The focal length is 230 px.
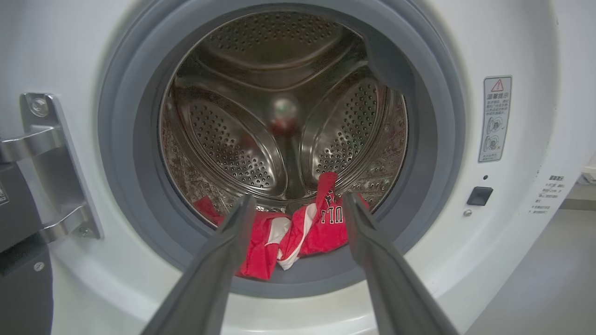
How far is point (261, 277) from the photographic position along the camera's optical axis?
0.896 feet

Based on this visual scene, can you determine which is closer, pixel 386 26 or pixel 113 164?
pixel 386 26

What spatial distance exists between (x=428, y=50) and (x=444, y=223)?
18.5 centimetres

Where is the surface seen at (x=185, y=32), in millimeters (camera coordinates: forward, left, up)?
(154, 80, 104)

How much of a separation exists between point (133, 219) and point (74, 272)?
0.10m

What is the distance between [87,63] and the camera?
0.514 ft

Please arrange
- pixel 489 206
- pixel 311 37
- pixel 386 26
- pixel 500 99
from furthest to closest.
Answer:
1. pixel 311 37
2. pixel 489 206
3. pixel 500 99
4. pixel 386 26

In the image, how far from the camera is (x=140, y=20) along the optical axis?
5.80 inches

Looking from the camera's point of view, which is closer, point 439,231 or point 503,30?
point 503,30

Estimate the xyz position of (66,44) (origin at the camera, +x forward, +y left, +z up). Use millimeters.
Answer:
(150, 167, 97)

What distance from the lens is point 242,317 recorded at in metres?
0.30

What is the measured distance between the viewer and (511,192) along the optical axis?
23.0cm

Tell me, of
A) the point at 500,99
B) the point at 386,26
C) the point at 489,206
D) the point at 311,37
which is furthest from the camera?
the point at 311,37

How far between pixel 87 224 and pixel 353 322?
1.129 ft

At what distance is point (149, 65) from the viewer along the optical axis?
6.33 inches

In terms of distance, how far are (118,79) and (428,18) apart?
0.23m

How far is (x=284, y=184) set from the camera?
0.63m

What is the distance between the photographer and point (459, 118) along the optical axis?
19.6cm

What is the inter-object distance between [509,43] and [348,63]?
13.14 inches

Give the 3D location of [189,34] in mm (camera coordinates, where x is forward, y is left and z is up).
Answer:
(156, 78, 104)

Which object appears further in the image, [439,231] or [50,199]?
[439,231]

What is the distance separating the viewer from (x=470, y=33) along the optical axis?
0.17 m

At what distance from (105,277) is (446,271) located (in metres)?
0.41
